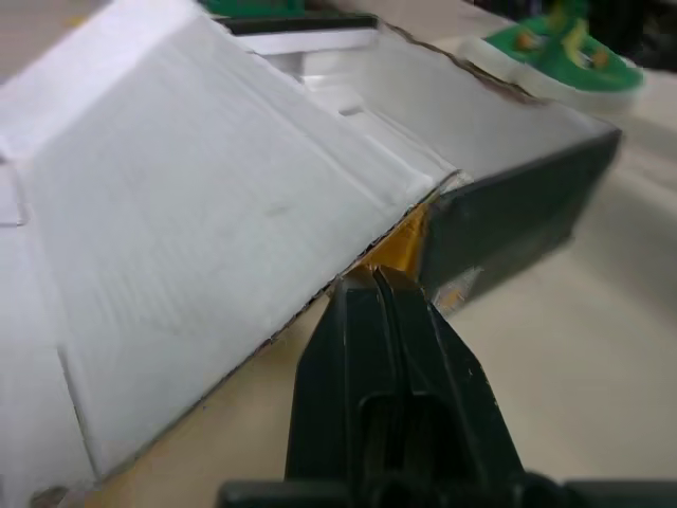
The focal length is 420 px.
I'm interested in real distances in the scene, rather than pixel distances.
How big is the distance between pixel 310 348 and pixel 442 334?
22 millimetres

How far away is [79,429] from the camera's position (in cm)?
11.4

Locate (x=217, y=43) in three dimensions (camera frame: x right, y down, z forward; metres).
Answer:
(-0.053, -0.093, 0.181)

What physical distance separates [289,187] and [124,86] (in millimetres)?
124

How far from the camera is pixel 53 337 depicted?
133 mm

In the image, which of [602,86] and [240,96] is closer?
[240,96]

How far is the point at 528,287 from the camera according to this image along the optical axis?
0.673 feet

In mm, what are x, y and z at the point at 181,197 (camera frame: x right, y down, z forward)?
(-56, -21, 147)

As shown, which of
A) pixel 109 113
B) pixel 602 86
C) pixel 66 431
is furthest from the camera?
pixel 602 86

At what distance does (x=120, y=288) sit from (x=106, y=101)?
108 millimetres

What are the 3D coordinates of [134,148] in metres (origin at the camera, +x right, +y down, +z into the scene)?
(-0.085, -0.045, 0.172)

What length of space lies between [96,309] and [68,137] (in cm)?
10.5

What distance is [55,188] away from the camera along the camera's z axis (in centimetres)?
18.0

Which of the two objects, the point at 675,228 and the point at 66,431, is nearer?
the point at 66,431

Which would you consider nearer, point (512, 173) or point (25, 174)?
point (512, 173)

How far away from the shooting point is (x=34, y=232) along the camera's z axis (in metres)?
0.167

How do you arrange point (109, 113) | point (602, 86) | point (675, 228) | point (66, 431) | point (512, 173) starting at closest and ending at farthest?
point (66, 431), point (512, 173), point (109, 113), point (675, 228), point (602, 86)

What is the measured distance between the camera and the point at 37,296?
144mm

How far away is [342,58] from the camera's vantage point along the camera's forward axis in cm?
28.3

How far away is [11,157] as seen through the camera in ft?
0.645

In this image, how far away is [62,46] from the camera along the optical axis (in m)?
0.200

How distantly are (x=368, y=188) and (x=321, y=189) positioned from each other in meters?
0.014

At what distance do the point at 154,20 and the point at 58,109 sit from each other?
0.209 ft
